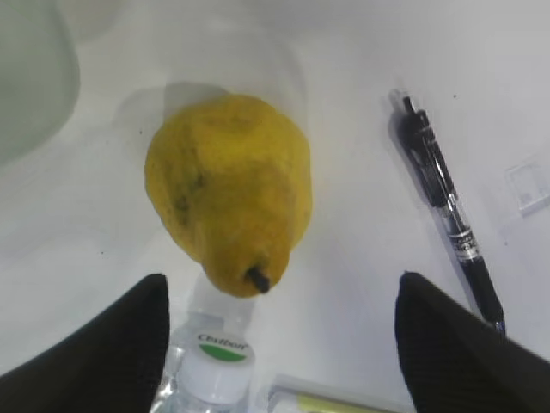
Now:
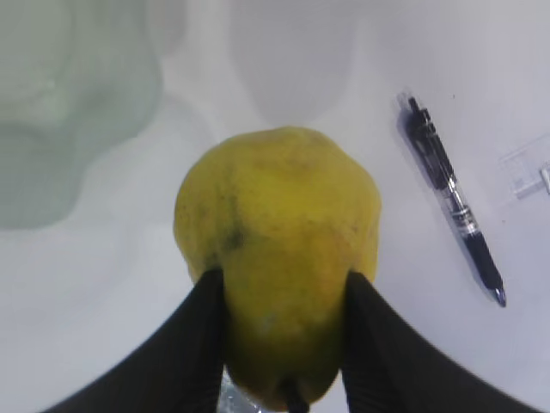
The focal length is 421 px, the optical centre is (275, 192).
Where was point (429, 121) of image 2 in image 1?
[427, 127]
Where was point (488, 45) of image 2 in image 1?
[498, 34]
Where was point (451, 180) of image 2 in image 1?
[451, 197]
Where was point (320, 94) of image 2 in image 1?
[296, 89]
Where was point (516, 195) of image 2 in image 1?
[521, 212]
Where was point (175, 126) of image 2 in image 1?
[110, 127]
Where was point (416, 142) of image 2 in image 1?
[410, 150]
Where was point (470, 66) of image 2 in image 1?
[476, 60]
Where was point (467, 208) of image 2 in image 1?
[468, 230]
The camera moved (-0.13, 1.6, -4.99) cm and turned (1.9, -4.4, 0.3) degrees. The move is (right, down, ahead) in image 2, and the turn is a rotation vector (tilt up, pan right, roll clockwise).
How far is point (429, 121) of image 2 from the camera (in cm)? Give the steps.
Match in image 1: (427, 127)
Lens distortion: small
Without the rotation = (427, 127) rotated by (-1.9, 4.4, -0.3) degrees = (464, 139)
Parallax in x = 464 - 429 = 35 px
Pixels from centre = 464 - 275 = 189 px
Depth = (focal length * move right - pixels from centre * move ahead) / parallax = (421 * (-0.13) - 189 * (-4.99)) / 35 = (-54.73 - (-943.11)) / 35 = 888.38 / 35 = 25.4 cm
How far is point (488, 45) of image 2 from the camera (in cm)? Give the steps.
Match in image 1: (498, 34)
Lens distortion: small
Without the rotation = (498, 34) rotated by (-1.9, 4.4, -0.3) degrees = (537, 42)
Parallax in x = 537 - 488 = 49 px
Pixels from centre = 537 - 275 = 262 px
Depth = (focal length * move right - pixels from centre * move ahead) / parallax = (421 * (-0.13) - 262 * (-4.99)) / 49 = (-54.73 - (-1307.38)) / 49 = 1252.65 / 49 = 25.6 cm
